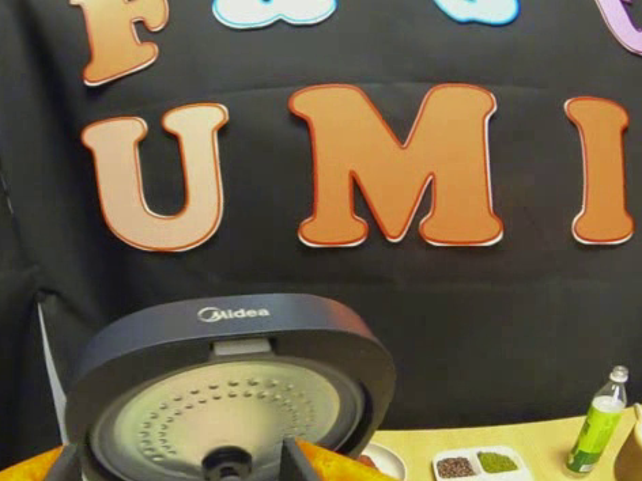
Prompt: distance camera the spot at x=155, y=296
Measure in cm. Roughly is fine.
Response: 83 cm

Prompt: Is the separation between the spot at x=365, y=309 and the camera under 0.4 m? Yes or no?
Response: no

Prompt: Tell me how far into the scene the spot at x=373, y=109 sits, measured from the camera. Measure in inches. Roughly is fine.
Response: 28 in

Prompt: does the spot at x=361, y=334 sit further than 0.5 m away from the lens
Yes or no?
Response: no

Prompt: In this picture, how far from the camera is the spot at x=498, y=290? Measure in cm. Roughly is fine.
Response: 75 cm

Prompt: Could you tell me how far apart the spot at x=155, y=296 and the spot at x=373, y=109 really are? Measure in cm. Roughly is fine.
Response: 59 cm

